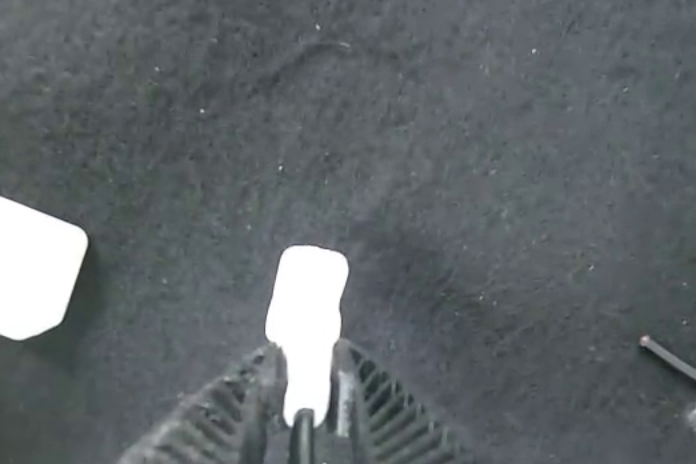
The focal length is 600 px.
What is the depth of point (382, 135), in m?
0.163
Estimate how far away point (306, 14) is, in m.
0.158
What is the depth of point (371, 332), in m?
0.169
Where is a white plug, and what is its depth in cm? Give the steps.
Location: (306, 298)
Endpoints: (265, 330), (336, 341)
Apparent size = sqrt((336 - 265)**2 + (341 - 330)**2) = 72 px
Real size ~ 1.6 cm
Distance from the camera = focal length * real size / apparent size = 600 * 1.6 / 72 = 13.3 cm
